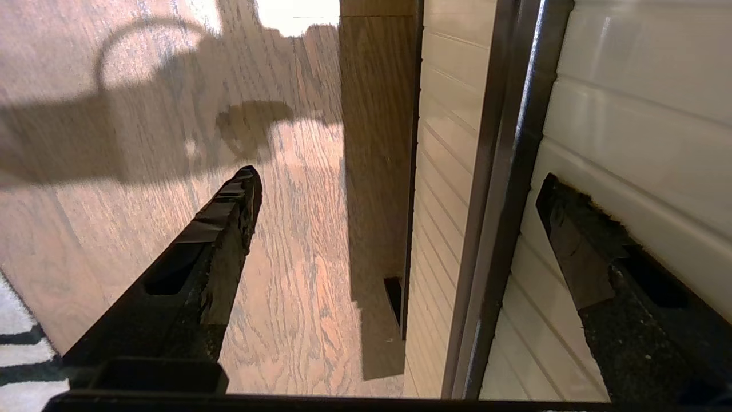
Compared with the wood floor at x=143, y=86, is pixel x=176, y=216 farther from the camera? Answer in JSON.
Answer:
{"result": true}
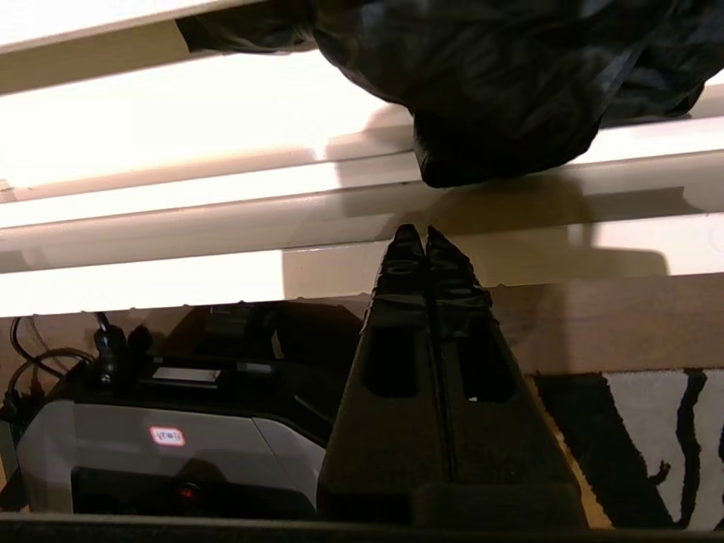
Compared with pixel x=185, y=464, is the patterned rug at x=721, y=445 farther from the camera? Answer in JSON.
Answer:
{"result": true}
